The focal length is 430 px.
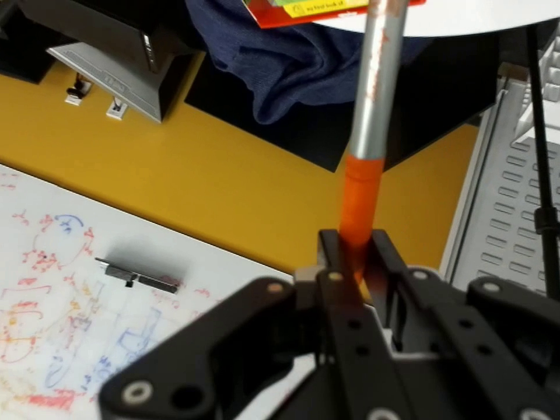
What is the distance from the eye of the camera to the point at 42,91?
1.762 m

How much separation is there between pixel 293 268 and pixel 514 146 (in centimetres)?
75.5

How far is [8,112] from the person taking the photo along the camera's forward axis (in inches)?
68.97

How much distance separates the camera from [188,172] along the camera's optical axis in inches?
61.63

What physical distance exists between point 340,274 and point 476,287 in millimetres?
38

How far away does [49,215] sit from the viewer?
5.189 feet

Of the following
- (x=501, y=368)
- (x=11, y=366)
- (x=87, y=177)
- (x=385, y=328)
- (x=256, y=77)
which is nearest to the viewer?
(x=501, y=368)

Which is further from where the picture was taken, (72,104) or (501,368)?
(72,104)

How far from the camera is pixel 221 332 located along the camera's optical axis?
3.96 inches

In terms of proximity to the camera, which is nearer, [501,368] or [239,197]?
[501,368]

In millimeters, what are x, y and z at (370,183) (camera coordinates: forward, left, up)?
(150, -31, 9)

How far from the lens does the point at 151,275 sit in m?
1.460

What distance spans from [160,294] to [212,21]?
3.427 ft

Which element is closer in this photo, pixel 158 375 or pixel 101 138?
pixel 158 375

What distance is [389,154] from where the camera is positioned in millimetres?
1276

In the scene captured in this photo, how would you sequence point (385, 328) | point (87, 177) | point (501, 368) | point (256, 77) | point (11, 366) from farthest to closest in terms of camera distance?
1. point (87, 177)
2. point (11, 366)
3. point (256, 77)
4. point (385, 328)
5. point (501, 368)

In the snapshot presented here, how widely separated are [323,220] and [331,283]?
1.322 metres

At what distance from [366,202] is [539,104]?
2.145 feet

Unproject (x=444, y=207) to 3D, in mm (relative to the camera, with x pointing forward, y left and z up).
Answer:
(1353, -517, 7)

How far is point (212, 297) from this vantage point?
1415 millimetres

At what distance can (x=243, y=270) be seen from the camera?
1431mm

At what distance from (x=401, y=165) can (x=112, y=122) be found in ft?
3.632

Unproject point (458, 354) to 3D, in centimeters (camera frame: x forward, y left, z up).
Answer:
(8.9, -3.7, -3.0)
